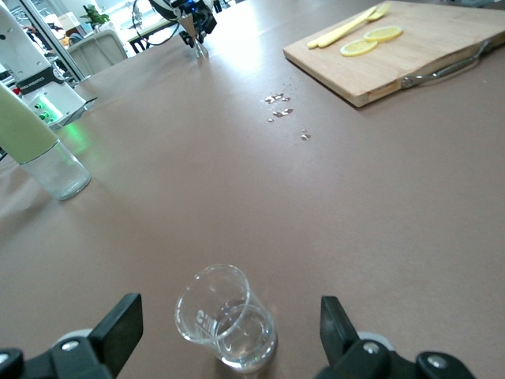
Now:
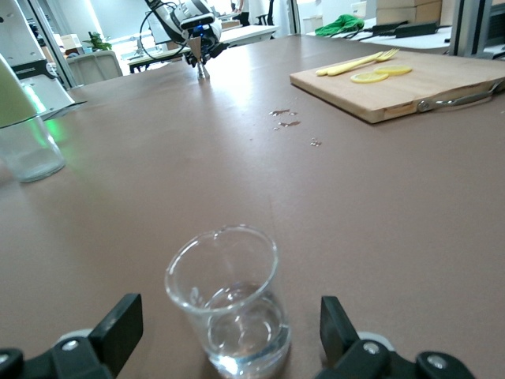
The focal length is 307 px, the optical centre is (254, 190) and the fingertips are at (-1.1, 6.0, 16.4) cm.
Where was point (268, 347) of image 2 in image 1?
[263, 339]
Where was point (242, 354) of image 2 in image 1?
[244, 353]
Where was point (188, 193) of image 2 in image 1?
[196, 202]
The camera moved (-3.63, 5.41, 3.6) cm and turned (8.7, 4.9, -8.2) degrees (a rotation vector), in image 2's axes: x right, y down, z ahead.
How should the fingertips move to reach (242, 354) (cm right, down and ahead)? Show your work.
In image 1: (244, 353)
Lens distortion: small
Corrected for the turn = (244, 353) rotated by (-8.7, -4.9, 8.2) degrees = (186, 415)
Disparity in y = 415 − 354 = 61 px
Pixels from centre = 415 − 190 = 225 px
Depth = (focal length × move down − pixels from centre × move ahead) ÷ disparity = (307 × 5.41 − 225 × 3.6) ÷ 61 = (1660.87 − 810) ÷ 61 = 850.87 ÷ 61 = 13.9 cm
Right of the camera = (x − centre x) × depth ÷ focal length = (242 − 254) × 13.9 ÷ 307 = -0.5 cm
Down from the camera = (y − centre y) × depth ÷ focal length = (354 − 190) × 13.9 ÷ 307 = 7.4 cm
Offset = (right, down, depth) − fingertips = (-0.5, 7.4, 13.9) − (-1.1, 6.0, 16.4) = (0.6, 1.4, -2.5) cm
Would the fingertips close on that exact spot? maybe
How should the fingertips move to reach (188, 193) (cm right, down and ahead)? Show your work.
In image 1: (196, 202)
Lens distortion: small
Corrected for the turn = (196, 202) rotated by (-8.7, -4.9, 8.2) degrees = (163, 239)
Disparity in y = 239 − 193 = 46 px
Pixels from centre = 239 − 190 = 49 px
Depth = (focal length × move down − pixels from centre × move ahead) ÷ disparity = (307 × 5.41 − 49 × 3.6) ÷ 46 = (1660.87 − 176.4) ÷ 46 = 1484.47 ÷ 46 = 32.3 cm
Right of the camera = (x − centre x) × depth ÷ focal length = (188 − 254) × 32.3 ÷ 307 = -6.9 cm
Down from the camera = (y − centre y) × depth ÷ focal length = (193 − 190) × 32.3 ÷ 307 = 0.3 cm
Offset = (right, down, depth) − fingertips = (-6.9, 0.3, 32.3) − (-1.1, 6.0, 16.4) = (-5.8, -5.7, 15.9) cm
Would the fingertips close on that exact spot? no
